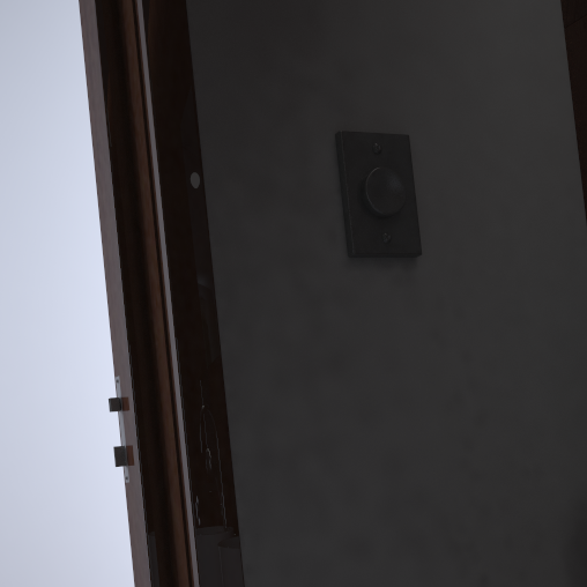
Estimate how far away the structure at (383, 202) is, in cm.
134.0
